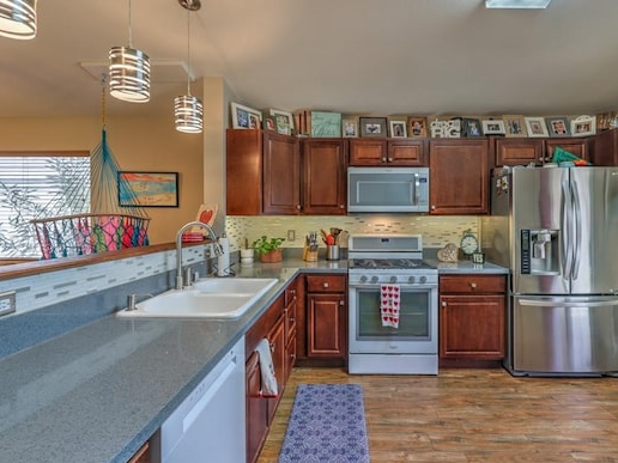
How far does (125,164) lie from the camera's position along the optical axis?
3892 mm

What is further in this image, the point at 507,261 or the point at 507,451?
the point at 507,261

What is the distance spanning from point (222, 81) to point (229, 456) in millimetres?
2685

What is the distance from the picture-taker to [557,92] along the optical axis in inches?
117

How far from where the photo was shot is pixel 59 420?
72 cm

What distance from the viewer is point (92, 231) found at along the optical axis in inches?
85.5

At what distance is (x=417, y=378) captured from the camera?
9.29 feet

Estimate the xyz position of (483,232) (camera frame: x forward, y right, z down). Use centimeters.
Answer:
(346, 178, 1)

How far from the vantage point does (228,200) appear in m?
3.09

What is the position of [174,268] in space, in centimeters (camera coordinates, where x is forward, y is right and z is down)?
(212, -81, 23)

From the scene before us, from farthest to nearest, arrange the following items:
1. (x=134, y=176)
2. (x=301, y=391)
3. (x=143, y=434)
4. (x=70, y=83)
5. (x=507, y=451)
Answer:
(x=134, y=176) → (x=70, y=83) → (x=301, y=391) → (x=507, y=451) → (x=143, y=434)

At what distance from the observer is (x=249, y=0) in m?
2.01

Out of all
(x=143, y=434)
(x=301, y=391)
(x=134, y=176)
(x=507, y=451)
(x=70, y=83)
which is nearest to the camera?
(x=143, y=434)

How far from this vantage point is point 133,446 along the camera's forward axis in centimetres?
66

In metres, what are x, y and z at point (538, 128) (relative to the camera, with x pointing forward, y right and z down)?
(3.37, 2.29, -1.03)

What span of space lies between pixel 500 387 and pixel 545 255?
1.13m

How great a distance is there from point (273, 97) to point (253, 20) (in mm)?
1014

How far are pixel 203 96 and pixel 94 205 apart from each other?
175 cm

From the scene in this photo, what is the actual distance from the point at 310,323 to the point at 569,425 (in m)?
1.91

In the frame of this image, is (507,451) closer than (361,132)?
Yes

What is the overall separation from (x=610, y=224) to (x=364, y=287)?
2073mm

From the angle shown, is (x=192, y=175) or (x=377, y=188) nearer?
(x=377, y=188)

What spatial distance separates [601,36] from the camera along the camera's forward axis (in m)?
2.25
